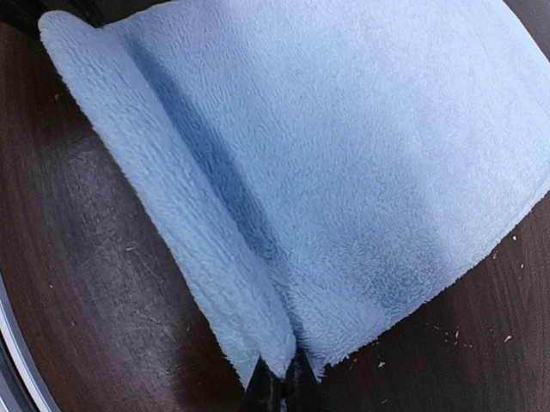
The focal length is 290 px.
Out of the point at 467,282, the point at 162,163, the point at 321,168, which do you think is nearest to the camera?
the point at 162,163

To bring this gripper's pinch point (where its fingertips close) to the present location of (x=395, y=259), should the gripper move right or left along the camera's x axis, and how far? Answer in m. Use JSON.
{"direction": "right", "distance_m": 0.047}

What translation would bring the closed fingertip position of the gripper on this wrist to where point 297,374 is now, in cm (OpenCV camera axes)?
(0.4, -0.7, -2.0)

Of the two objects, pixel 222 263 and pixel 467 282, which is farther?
pixel 467 282

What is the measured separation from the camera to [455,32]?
0.443ft

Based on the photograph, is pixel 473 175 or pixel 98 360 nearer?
pixel 98 360

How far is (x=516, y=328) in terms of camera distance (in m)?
0.139

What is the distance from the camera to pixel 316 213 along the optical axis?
11.1cm

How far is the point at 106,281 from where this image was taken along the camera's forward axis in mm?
102

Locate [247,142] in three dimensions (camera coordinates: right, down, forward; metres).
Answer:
(-0.012, -0.024, 0.110)

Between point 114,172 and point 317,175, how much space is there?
0.084 meters

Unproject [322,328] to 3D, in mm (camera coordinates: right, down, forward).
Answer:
(17, 48, 105)

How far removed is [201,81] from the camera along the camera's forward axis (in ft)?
0.354

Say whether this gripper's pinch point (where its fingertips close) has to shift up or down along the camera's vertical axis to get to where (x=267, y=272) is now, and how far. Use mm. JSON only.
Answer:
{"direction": "up", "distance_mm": 30}

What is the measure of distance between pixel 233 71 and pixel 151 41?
1.59 inches

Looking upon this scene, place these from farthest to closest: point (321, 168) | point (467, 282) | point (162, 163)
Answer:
point (467, 282)
point (321, 168)
point (162, 163)

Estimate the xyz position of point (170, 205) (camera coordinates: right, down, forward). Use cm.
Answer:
(-3.4, 0.0, 8.6)

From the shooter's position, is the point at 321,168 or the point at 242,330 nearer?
the point at 242,330

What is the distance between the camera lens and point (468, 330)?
130mm

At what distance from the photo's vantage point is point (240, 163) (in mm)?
109

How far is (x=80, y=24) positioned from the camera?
7.9cm

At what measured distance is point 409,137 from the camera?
120mm

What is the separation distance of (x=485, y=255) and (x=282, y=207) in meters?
0.114

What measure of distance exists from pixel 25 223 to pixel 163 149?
3.25 inches

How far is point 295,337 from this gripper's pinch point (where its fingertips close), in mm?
9

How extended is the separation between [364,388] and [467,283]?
79mm

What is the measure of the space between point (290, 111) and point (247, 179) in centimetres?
3.3
